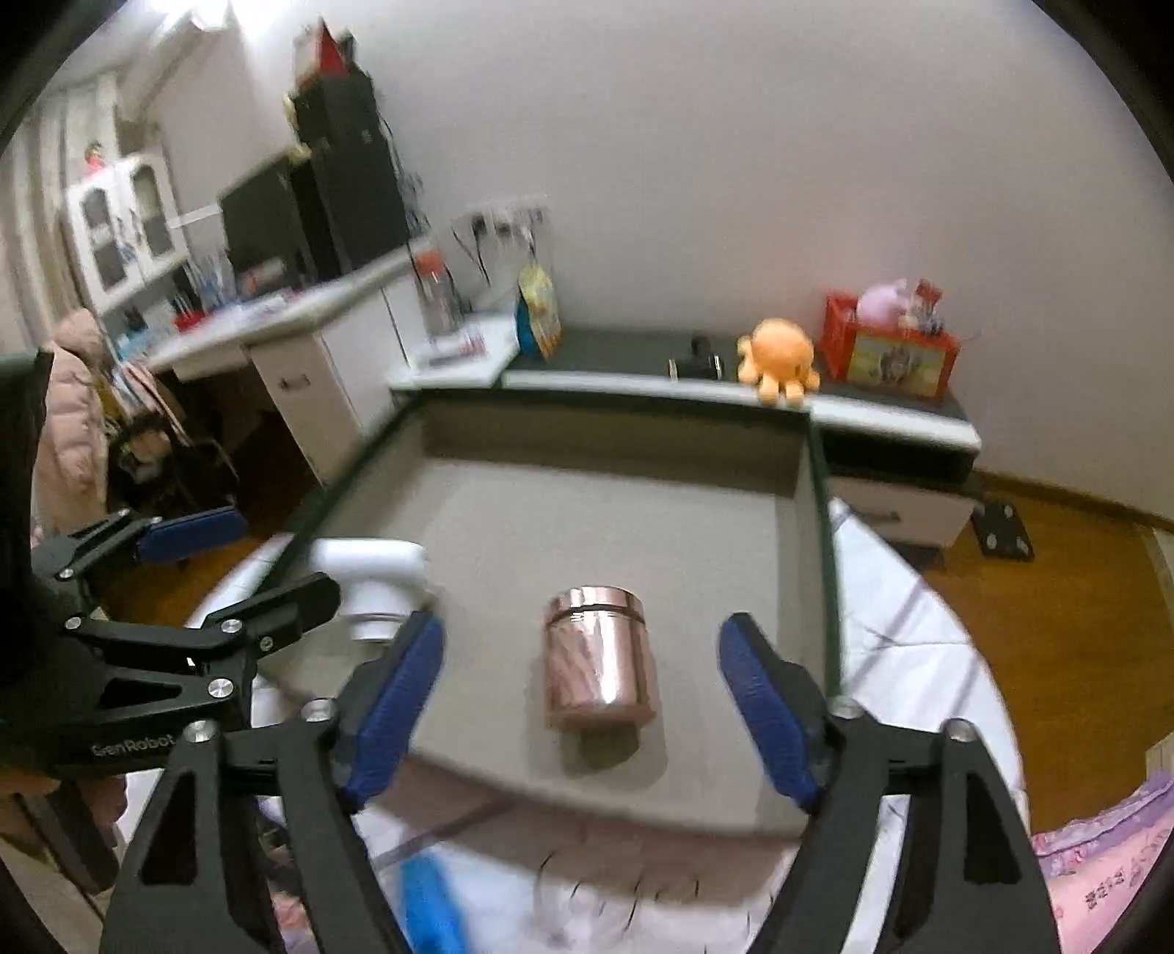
width of the shiny copper cylinder = 4 cm
direct distance the shallow tray at pixel x=527, y=494–the shiny copper cylinder at pixel x=601, y=674 = 16 cm
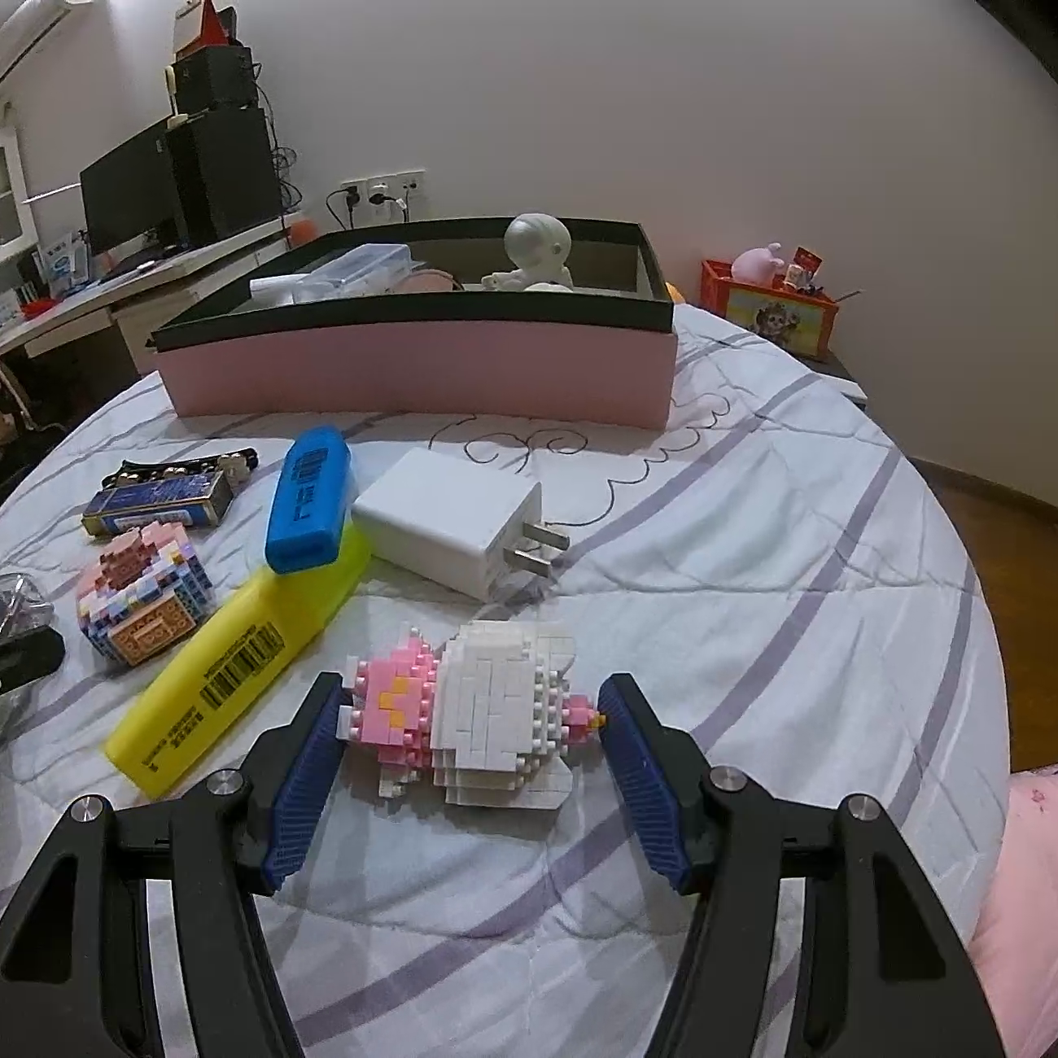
width of the white charger = 4 cm
direct distance the blue case at pixel x=303, y=538–the yellow marker at pixel x=253, y=637 = 3 cm
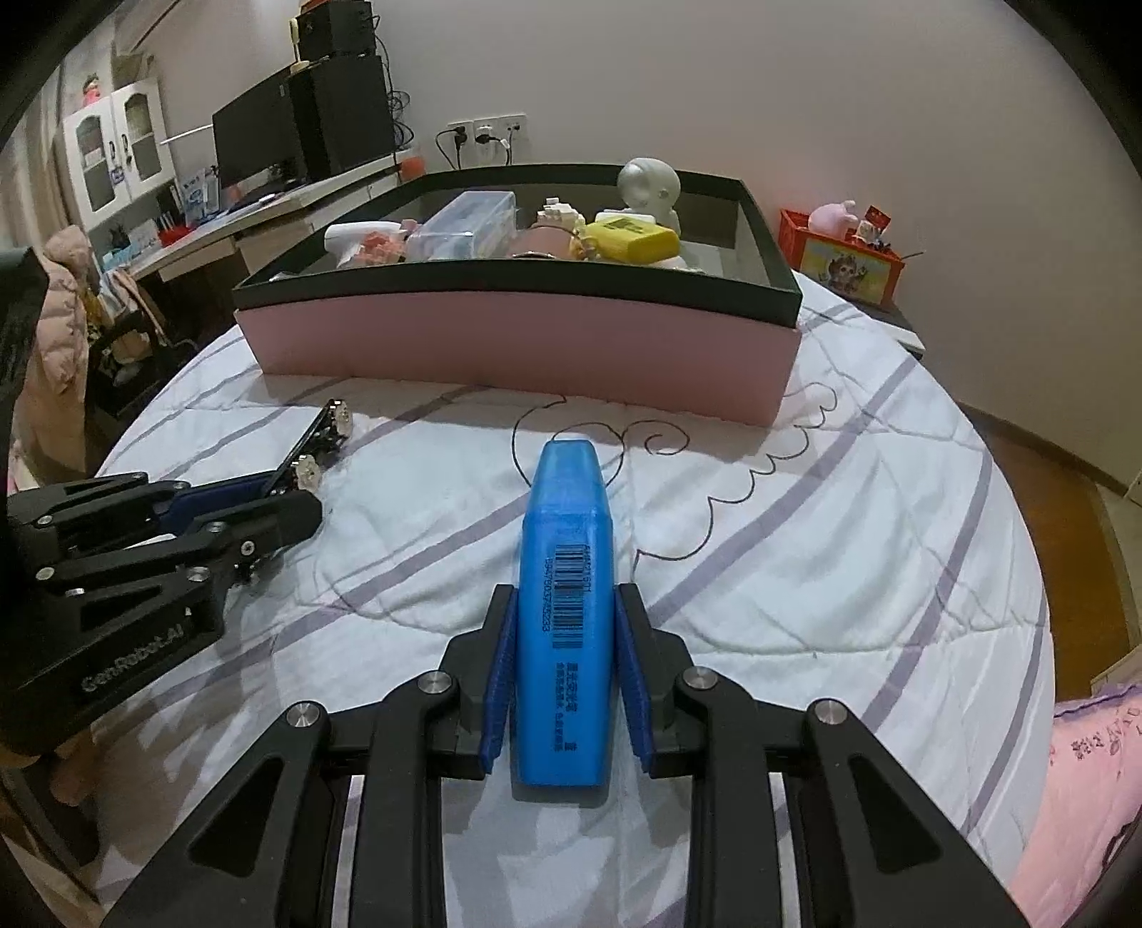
width of the blue marker = 2 cm
